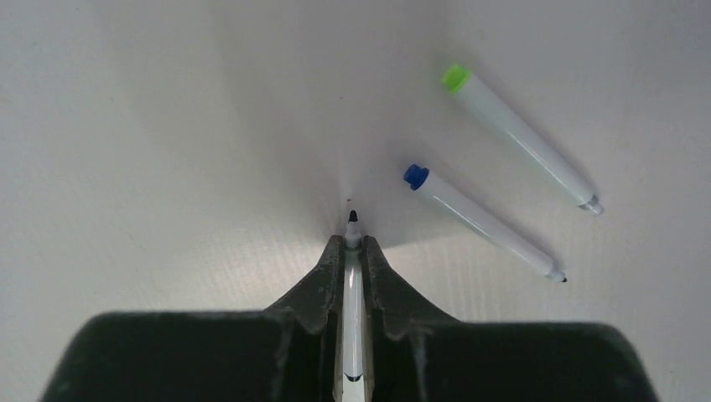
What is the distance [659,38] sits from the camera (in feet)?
0.395

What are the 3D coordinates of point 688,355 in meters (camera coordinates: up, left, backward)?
(-0.075, -0.160, -0.173)

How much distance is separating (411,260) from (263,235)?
63 millimetres

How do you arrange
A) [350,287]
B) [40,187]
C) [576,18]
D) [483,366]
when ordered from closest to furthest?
[483,366]
[350,287]
[576,18]
[40,187]

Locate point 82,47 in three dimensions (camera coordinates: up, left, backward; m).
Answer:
(0.053, 0.095, -0.123)

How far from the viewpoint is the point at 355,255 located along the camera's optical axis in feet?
0.383

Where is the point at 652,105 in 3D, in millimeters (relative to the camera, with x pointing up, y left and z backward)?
(35, -106, -129)

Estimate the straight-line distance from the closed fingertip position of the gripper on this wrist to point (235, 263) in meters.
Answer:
0.053

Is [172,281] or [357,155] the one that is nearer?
[357,155]

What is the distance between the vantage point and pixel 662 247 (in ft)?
0.495

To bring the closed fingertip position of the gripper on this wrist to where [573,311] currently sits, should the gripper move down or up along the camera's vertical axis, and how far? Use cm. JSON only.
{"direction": "down", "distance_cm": 3.4}

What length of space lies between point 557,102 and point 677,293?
0.109 meters

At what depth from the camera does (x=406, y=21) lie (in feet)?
0.391

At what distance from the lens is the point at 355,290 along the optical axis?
3.55 inches

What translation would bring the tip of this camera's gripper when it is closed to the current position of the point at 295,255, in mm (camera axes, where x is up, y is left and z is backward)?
(-6, 25, -4)

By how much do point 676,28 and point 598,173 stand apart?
52 millimetres

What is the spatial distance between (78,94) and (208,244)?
0.237 ft

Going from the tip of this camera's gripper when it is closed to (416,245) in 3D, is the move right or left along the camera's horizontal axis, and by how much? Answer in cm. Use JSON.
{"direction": "right", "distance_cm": 2.6}

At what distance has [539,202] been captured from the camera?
143mm

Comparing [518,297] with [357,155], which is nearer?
[357,155]

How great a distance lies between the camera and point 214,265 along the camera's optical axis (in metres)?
0.156

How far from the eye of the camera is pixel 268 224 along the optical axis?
0.486 ft

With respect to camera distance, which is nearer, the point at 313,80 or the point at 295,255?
the point at 313,80

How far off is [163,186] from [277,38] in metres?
0.073

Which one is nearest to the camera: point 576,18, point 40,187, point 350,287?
point 350,287

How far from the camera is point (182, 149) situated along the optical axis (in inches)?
5.38
